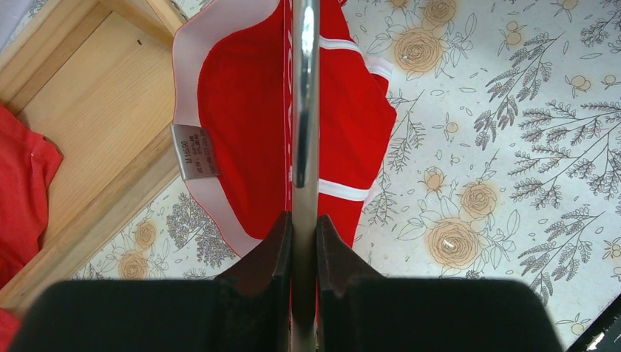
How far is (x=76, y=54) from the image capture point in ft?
1.29

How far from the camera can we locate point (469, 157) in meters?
0.27

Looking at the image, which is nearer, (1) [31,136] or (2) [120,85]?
(2) [120,85]

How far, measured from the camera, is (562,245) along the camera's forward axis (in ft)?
0.80

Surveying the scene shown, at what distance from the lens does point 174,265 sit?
33.2 cm

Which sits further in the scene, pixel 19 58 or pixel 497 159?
pixel 19 58

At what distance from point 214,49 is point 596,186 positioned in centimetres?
29.1

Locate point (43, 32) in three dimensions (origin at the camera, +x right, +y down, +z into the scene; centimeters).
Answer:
(-30.0, -16.1, 35.5)

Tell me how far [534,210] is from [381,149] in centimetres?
13.0

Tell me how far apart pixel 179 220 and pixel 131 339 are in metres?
0.33

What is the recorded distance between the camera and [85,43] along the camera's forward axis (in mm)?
390

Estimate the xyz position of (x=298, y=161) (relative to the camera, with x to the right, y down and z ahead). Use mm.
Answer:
(-5, -5, 120)

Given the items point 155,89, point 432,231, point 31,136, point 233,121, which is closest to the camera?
point 233,121

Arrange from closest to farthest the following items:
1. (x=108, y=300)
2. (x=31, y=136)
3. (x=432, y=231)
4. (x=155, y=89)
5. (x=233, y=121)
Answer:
(x=108, y=300), (x=233, y=121), (x=432, y=231), (x=155, y=89), (x=31, y=136)

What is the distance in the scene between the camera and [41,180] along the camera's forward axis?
1.225 feet

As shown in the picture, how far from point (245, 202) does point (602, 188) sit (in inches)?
10.49

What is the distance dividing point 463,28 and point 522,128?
10.1 centimetres

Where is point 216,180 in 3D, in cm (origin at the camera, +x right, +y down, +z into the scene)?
(-5.3, 0.3, 18.0)

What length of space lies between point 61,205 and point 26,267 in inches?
3.16

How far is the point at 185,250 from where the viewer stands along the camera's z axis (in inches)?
13.02

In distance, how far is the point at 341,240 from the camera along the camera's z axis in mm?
106

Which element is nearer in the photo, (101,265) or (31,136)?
(101,265)

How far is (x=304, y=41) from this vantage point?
118 mm
